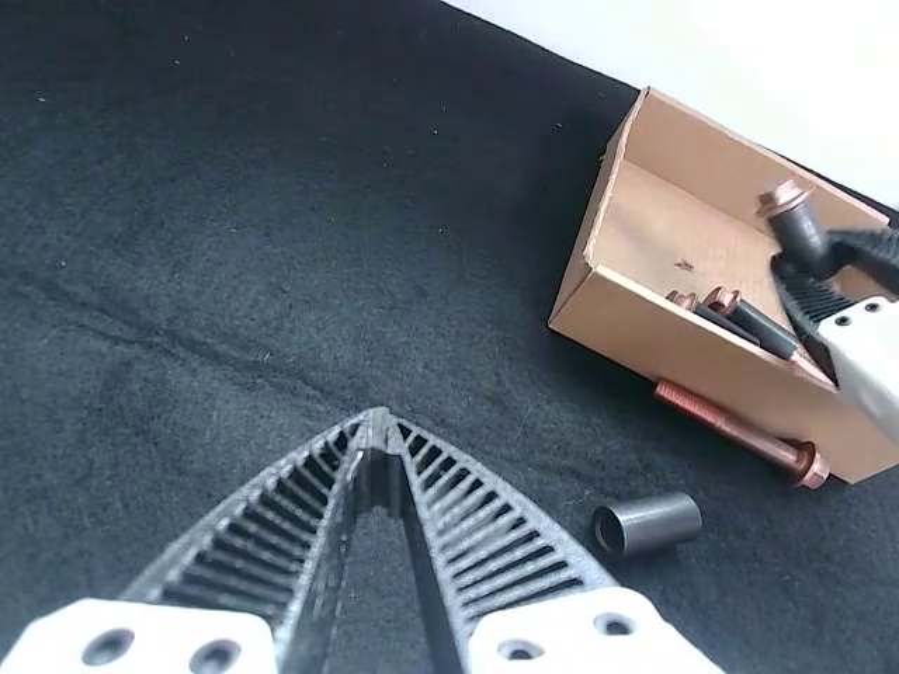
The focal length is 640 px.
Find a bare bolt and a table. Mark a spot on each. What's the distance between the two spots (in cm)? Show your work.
Bare bolt: at (738, 434), depth ~ 27.1 cm
Table: at (212, 211), depth ~ 24.9 cm
Difference in the image plane ~ 23.3 cm
Depth difference = 27.1 - 24.9 = 2.2 cm
Distance = sqrt(difference in the image plane**2 + depth difference**2) = sqrt(23.3**2 + 2.2**2) = 23.4 cm
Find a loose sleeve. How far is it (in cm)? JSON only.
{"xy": [649, 524], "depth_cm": 22.2}
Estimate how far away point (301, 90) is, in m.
0.310
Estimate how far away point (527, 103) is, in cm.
37.5
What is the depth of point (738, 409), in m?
0.275
